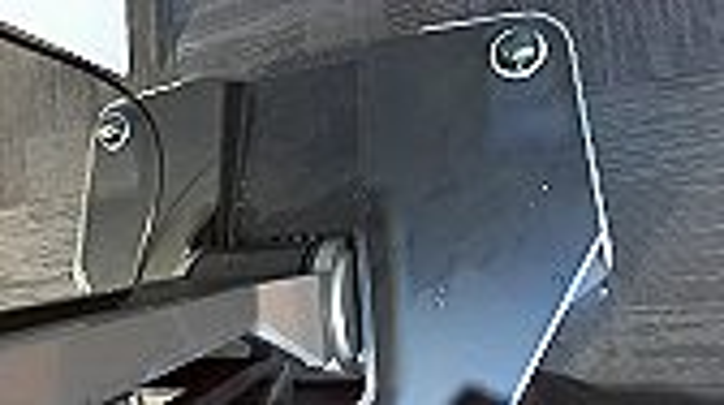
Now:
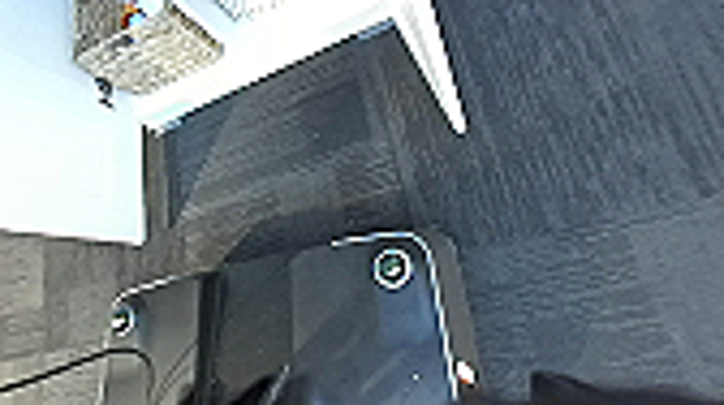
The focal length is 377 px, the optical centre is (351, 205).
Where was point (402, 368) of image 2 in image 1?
[525, 177]
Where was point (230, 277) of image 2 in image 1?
[260, 91]
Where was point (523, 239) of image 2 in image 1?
[618, 86]
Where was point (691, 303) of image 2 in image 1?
out of view
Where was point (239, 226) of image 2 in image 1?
[250, 65]
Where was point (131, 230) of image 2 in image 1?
[111, 53]
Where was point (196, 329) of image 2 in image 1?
[218, 141]
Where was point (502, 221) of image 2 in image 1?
[594, 65]
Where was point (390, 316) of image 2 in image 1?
[509, 113]
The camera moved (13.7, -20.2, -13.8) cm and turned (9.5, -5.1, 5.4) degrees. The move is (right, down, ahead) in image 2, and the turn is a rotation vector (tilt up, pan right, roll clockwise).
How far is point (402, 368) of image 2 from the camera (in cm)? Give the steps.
Same point in image 1: (525, 177)
Lens distortion: small
With the camera's turn undone = (525, 177) rotated by (-9.5, 5.1, -5.4) degrees = (566, 221)
Parallax in x = 566 - 402 = 164 px
Pixels from centre = 566 - 351 = 215 px
Depth = (focal length × move right - pixels from centre × move ahead) / parallax = (377 × 13.7 - 215 × (-13.8)) / 164 = (5164.9 - (-2967)) / 164 = 8131.9 / 164 = 49.6 cm
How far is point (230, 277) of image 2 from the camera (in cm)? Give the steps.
Same point in image 1: (260, 91)
Lens distortion: small
With the camera's turn undone = (260, 91) rotated by (-9.5, 5.1, -5.4) degrees = (290, 165)
Parallax in y = 165 - 277 = -112 px
Pixels from centre = 165 - 205 = -40 px
Depth = (focal length × move down - pixels from centre × move ahead) / parallax = (377 × (-20.2) - (-40) × (-13.8)) / (-112) = (-7615.4 - 552) / (-112) = -8167.4 / (-112) = 72.9 cm
